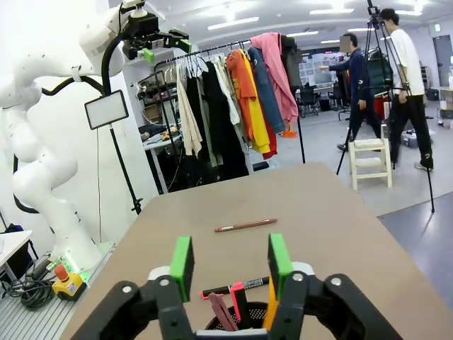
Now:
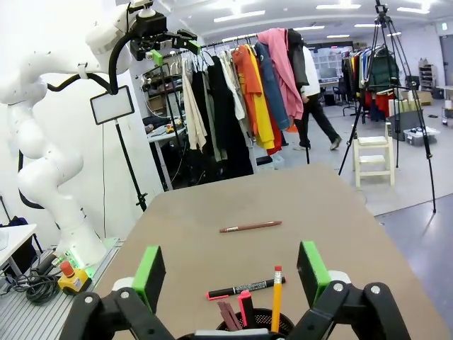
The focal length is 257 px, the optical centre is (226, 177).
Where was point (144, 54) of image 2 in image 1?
[136, 53]
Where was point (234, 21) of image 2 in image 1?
[228, 28]
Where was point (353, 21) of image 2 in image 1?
[346, 26]
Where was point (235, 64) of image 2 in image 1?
[229, 69]
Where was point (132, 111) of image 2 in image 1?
[126, 115]
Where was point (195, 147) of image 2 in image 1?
[190, 153]
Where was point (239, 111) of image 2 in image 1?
[234, 116]
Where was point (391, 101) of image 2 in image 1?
[386, 104]
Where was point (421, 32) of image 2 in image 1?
[414, 34]
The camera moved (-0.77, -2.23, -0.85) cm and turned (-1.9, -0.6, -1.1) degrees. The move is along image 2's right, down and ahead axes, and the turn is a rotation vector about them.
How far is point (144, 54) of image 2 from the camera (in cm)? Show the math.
Match in image 1: (136, 53)
Lens distortion: too large to triangulate
Depth by eye ≈ 46.9 cm
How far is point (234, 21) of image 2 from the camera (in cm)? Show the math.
Match in image 1: (228, 28)
Lens distortion: too large to triangulate
Depth by eye ≈ 468.1 cm
